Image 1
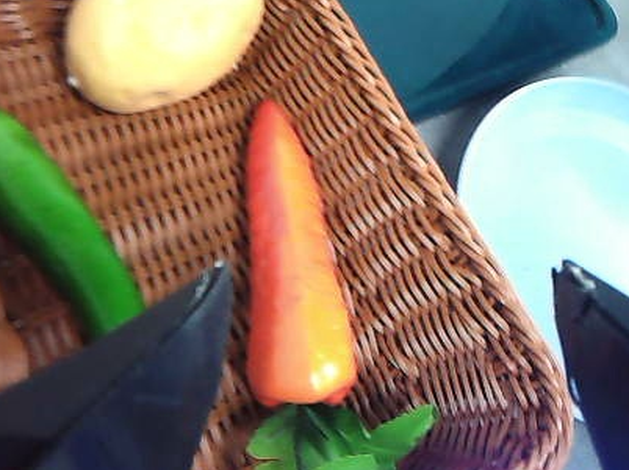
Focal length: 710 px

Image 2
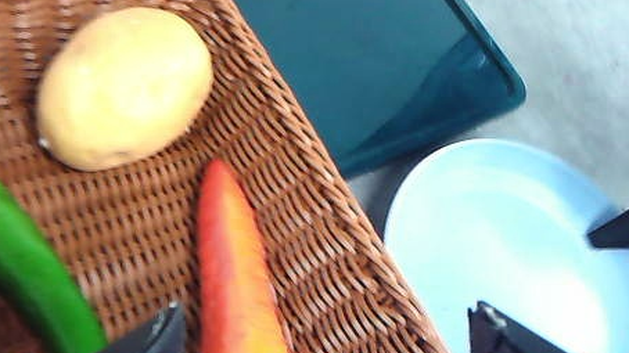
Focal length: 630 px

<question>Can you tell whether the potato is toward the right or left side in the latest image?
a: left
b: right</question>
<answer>a: left</answer>
